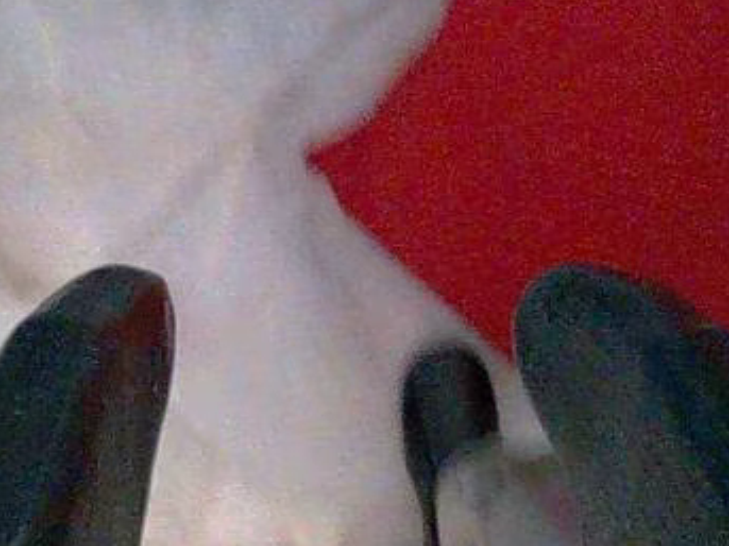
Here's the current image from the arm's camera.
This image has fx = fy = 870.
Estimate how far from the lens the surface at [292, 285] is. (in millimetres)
Somewhere near 650 millimetres.

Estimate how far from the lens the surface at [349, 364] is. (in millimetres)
Somewhere near 649 millimetres.

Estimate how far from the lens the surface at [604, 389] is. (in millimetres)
Somewhere near 85 millimetres.

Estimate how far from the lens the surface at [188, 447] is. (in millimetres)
Somewhere near 652 millimetres.

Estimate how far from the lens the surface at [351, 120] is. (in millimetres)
Somewhere near 650 millimetres.

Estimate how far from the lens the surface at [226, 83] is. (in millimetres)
Somewhere near 653 millimetres.

